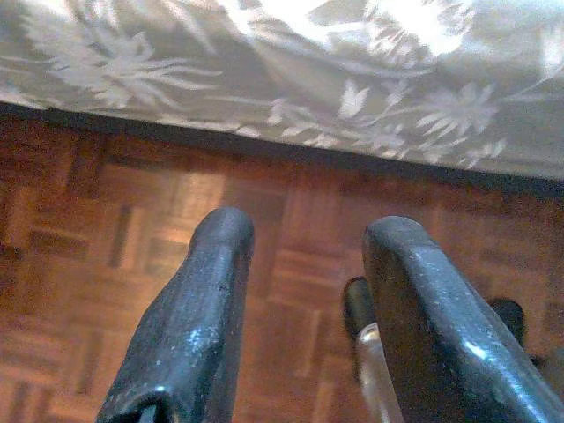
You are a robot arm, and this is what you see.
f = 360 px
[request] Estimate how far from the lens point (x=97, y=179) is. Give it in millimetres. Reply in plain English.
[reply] From the lens, point (x=97, y=179) is about 685 millimetres away.
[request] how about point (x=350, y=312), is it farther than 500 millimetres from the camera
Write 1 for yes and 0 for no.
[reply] 1
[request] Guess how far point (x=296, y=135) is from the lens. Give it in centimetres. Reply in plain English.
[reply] Point (x=296, y=135) has a depth from the camera of 46.5 centimetres.
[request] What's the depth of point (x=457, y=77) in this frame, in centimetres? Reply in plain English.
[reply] Point (x=457, y=77) has a depth from the camera of 32.2 centimetres.
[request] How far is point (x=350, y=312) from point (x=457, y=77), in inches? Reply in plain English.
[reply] Point (x=350, y=312) and point (x=457, y=77) sit about 16.6 inches from each other.
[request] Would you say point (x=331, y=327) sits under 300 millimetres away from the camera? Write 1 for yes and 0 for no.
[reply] 0
